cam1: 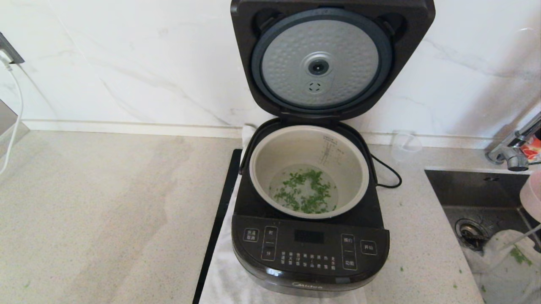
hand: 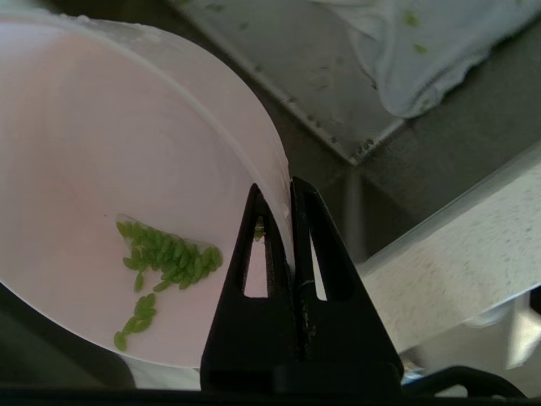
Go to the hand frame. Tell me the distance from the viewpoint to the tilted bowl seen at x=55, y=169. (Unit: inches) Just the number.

6.9

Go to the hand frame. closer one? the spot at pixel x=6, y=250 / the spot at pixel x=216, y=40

spot at pixel x=6, y=250

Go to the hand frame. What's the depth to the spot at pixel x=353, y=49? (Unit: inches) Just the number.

17.9

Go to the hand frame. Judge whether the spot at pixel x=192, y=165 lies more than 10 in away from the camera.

no

